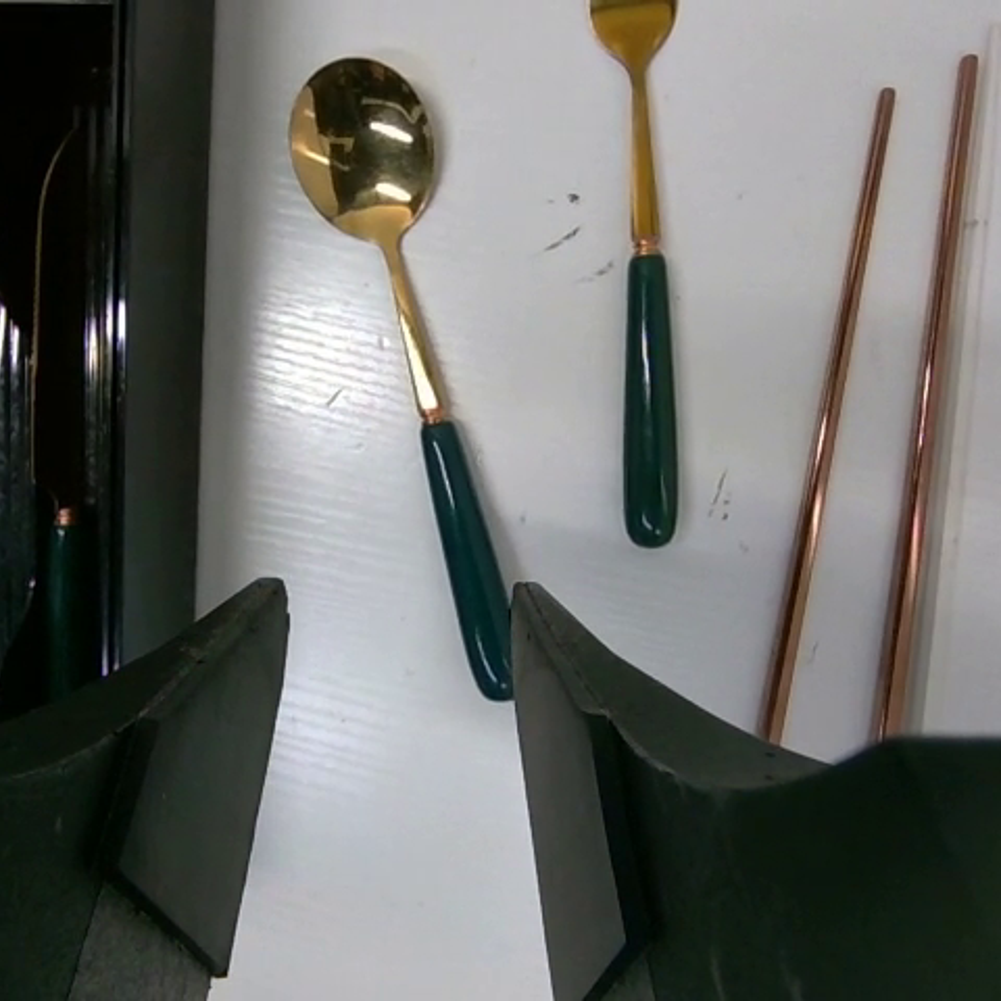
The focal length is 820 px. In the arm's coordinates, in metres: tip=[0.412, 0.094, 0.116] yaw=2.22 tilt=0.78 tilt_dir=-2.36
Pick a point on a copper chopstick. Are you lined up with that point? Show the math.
Copper chopstick: at (837, 374)
Where the gripper would land if it went straight down: (449, 529)
Error right in the image ~ 0.107 m
Error up in the image ~ 0.044 m
Image right, in the arm's axes = (cos(yaw), sin(yaw)) = (cos(2.22), sin(2.22)) = (-0.605, 0.797)
Image up, in the arm's axes = (-sin(yaw), cos(yaw)) = (-0.797, -0.605)
Move = error right * image right + error up * image up = 0.107 * (-0.605, 0.797) + 0.044 * (-0.797, -0.605) = (-0.100, 0.059) m
New position = tip + move = (0.412, 0.094) + (-0.100, 0.059) = (0.312, 0.153) m
Distance to move = sqrt((-0.100)**2 + 0.059**2) = 0.116 m
Lined up (within 0.02 m)? 0.116 >= 0.02, so no
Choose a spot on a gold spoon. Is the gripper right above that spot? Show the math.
Gold spoon: at (359, 130)
Where the gripper would land if it went straight down: (449, 529)
Error right in the image ~ -0.026 m
Error up in the image ~ 0.111 m
Image right, in the arm's axes = (cos(yaw), sin(yaw)) = (cos(2.22), sin(2.22)) = (-0.605, 0.797)
Image up, in the arm's axes = (-sin(yaw), cos(yaw)) = (-0.797, -0.605)
Move = error right * image right + error up * image up = -0.026 * (-0.605, 0.797) + 0.111 * (-0.797, -0.605) = (-0.073, -0.088) m
New position = tip + move = (0.412, 0.094) + (-0.073, -0.088) = (0.339, 0.006) m
Distance to move = sqrt((-0.073)**2 + (-0.088)**2) = 0.114 m
Lined up (within 0.02 m)? 0.114 >= 0.02, so no
